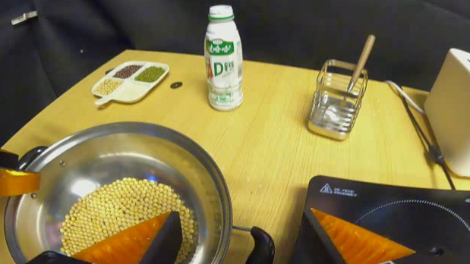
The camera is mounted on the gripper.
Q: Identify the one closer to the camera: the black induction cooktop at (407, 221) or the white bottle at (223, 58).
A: the black induction cooktop
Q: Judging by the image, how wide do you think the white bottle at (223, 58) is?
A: about 6.2 cm
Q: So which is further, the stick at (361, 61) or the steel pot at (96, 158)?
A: the stick
